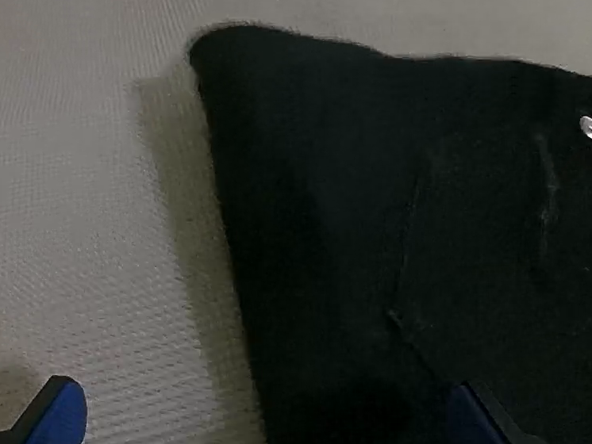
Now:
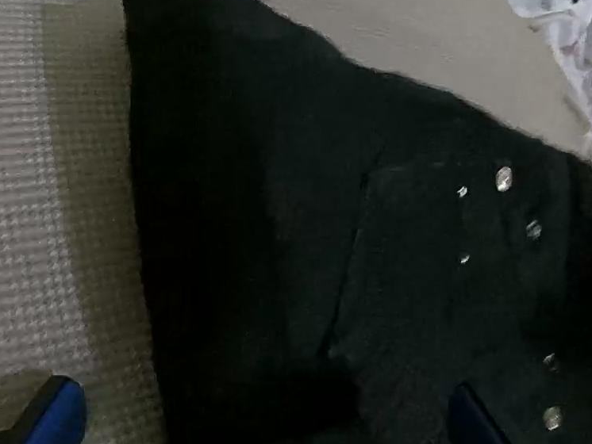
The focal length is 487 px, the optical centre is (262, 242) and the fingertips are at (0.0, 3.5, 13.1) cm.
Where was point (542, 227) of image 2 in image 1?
out of view
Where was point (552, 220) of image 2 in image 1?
out of view
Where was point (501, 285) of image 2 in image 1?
out of view
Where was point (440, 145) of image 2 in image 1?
[507, 111]
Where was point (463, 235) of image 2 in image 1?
[547, 197]
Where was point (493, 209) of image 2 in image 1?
[587, 165]
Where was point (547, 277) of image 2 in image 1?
out of view
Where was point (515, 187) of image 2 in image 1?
out of view
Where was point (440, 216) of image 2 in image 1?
[515, 182]
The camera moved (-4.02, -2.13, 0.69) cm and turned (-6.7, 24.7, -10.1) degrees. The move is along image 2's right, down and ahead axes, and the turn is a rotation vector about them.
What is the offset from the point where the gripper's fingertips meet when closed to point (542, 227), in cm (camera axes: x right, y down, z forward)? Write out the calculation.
Match in image 1: out of view, so can't triangulate
Estimated depth ≈ 20.7 cm
Right of the camera ≈ 13.5 cm
Down from the camera ≈ -0.7 cm
From the fingertips = (right, down, depth) - fingertips = (13.5, -0.7, 20.7) - (0.0, 3.5, 13.1) = (13.5, -4.2, 7.6) cm
Between the fingers? no
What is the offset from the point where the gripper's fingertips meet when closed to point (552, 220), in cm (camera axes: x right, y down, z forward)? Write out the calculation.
Match in image 1: out of view, so can't triangulate
Estimated depth ≈ 21.1 cm
Right of the camera ≈ 14.4 cm
Down from the camera ≈ -1.1 cm
From the fingertips = (right, down, depth) - fingertips = (14.4, -1.1, 21.1) - (0.0, 3.5, 13.1) = (14.4, -4.6, 8.0) cm
Between the fingers? no
